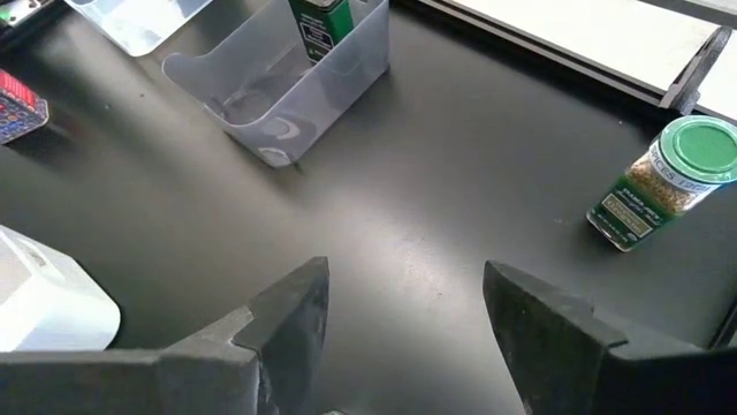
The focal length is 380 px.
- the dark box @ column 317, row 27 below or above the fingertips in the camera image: above
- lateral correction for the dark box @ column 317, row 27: left by 7 cm
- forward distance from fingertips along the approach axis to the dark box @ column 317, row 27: 31 cm
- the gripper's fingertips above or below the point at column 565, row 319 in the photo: above
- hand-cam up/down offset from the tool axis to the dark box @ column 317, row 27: up by 10 cm
